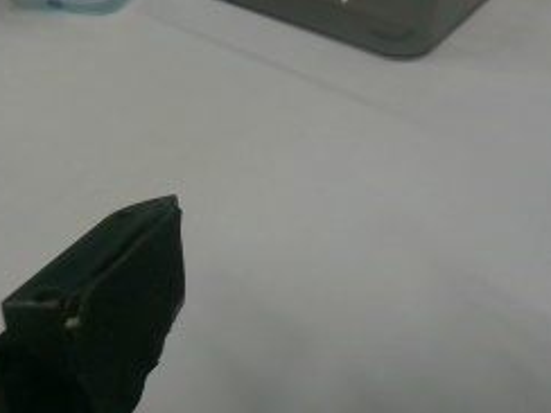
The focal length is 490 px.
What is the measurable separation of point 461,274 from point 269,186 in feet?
0.285

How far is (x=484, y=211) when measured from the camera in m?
0.191

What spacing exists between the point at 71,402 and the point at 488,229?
16.2 centimetres

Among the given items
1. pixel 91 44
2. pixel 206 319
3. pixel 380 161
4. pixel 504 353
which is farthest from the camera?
pixel 91 44

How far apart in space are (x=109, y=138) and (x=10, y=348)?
18.9 centimetres

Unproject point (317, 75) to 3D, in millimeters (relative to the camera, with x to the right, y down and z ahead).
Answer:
(23, -71, 265)

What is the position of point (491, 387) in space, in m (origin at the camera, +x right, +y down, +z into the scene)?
(0.067, 0.056, 0.146)

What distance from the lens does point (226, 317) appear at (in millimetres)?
173

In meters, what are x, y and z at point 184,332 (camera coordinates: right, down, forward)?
(-0.030, 0.042, 0.170)

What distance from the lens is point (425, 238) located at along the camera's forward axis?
0.610 ft

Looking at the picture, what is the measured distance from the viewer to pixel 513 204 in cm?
19.2

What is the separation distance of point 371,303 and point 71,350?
121 mm

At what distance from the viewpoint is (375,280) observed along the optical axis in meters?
0.176

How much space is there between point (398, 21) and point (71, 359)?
271 mm

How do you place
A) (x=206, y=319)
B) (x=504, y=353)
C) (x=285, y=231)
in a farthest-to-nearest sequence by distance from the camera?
(x=285, y=231) → (x=206, y=319) → (x=504, y=353)

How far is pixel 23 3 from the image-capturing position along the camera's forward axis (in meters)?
0.350

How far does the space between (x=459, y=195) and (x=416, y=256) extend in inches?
1.51

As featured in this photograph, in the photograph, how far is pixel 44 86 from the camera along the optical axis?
277mm

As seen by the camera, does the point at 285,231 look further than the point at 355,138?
No

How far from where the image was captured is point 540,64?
0.258 m

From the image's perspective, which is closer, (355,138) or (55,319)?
(55,319)

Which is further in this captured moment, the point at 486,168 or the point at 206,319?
the point at 486,168

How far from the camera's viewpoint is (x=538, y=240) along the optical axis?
0.588 ft
